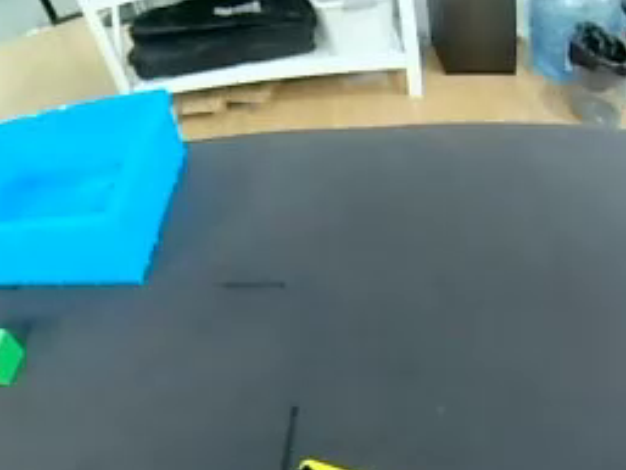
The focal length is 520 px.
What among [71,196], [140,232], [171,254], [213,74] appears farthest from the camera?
[213,74]

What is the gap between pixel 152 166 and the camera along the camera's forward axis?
0.38 metres

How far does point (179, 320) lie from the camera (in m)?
0.34

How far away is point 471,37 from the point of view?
5.974ft

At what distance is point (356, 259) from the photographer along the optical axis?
362mm

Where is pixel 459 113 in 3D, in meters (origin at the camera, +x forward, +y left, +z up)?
(1.758, -0.542, 0.426)

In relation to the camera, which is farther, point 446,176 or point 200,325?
point 446,176

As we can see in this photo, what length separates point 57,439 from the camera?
27.6 centimetres

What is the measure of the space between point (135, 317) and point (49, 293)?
0.09 metres

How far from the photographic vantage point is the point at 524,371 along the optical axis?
286 mm

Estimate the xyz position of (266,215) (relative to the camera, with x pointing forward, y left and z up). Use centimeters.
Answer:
(40.3, 3.6, 1.5)

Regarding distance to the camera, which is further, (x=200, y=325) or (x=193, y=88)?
(x=193, y=88)

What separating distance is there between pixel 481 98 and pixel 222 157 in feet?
5.23

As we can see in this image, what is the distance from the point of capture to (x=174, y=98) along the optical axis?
1.99 meters

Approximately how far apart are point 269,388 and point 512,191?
247 millimetres

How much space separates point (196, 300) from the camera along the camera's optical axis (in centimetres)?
35.0

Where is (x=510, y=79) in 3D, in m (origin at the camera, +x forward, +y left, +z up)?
(1.895, -0.826, 0.610)

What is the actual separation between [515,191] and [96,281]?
33.8 cm

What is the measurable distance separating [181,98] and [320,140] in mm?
1669

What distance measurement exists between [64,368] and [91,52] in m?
2.86

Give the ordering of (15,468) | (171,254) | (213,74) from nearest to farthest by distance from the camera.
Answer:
(15,468) < (171,254) < (213,74)

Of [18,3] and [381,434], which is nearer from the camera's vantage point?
[381,434]

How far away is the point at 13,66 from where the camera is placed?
9.356ft
